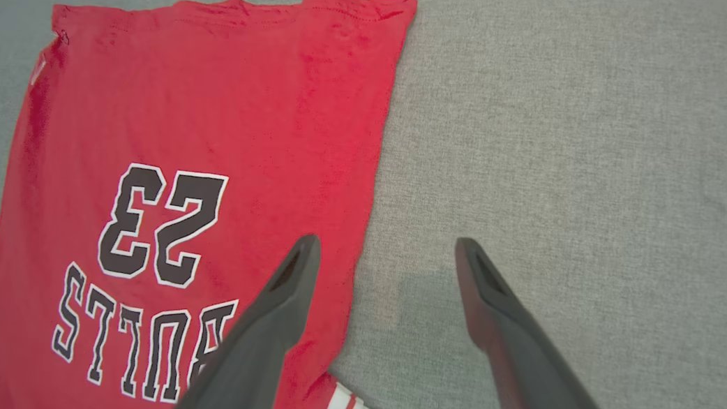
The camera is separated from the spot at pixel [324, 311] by 21.1 centimeters.
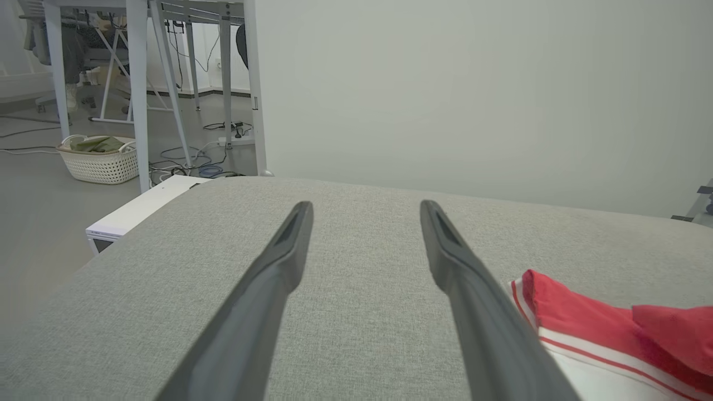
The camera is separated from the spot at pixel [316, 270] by 30.5 centimeters.
